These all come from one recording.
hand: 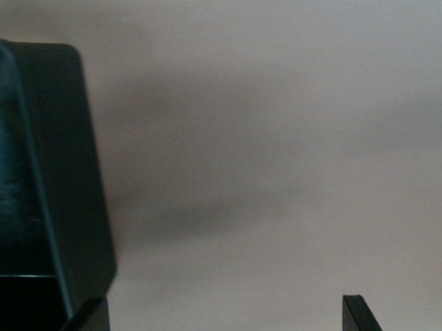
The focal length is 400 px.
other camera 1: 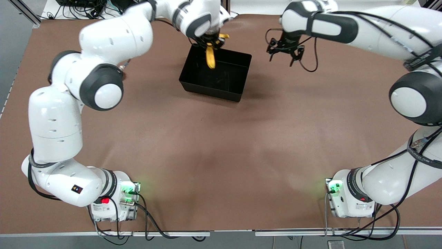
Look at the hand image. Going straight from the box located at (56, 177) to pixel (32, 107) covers 5.2 cm.
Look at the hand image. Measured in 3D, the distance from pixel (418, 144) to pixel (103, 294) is 30.3 cm.
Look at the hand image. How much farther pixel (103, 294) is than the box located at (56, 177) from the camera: 8.9 cm.
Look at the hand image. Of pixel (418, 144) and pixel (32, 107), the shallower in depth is pixel (32, 107).
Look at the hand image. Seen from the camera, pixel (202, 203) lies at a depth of 36.0 cm.
